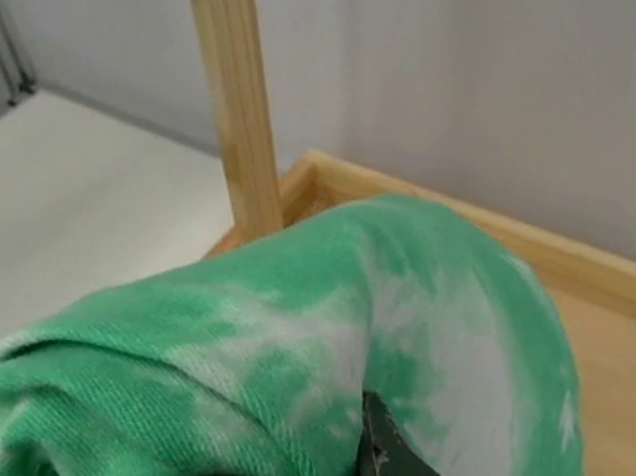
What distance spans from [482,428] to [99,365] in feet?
0.35

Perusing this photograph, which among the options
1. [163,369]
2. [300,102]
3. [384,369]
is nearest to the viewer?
[163,369]

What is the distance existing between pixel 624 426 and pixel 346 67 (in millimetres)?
384

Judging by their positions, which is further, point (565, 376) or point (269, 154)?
point (269, 154)

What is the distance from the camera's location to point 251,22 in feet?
1.64

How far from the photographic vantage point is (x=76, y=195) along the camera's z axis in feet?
2.47

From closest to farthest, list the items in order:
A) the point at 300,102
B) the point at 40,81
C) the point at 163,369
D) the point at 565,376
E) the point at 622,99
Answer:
the point at 163,369, the point at 565,376, the point at 622,99, the point at 300,102, the point at 40,81

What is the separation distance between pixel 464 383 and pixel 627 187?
0.46m

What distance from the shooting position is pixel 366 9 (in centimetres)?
59.9

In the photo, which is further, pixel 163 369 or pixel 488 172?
pixel 488 172

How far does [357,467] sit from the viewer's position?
104 millimetres

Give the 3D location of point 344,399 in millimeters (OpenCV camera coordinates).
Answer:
(4, 26, 111)

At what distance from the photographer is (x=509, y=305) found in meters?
0.19

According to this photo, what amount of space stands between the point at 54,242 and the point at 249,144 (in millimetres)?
271

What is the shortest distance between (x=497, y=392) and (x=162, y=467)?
0.356 feet

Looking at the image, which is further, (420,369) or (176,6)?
(176,6)

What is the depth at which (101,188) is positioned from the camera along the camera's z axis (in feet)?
2.48

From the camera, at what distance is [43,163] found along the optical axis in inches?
31.22

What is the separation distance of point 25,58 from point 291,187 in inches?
18.38

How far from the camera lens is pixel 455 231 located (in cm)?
18.9

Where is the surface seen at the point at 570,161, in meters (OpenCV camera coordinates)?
(0.207, -0.062, 0.575)

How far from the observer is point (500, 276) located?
18.7 centimetres

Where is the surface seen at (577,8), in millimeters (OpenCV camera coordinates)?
(181, -159, 499)
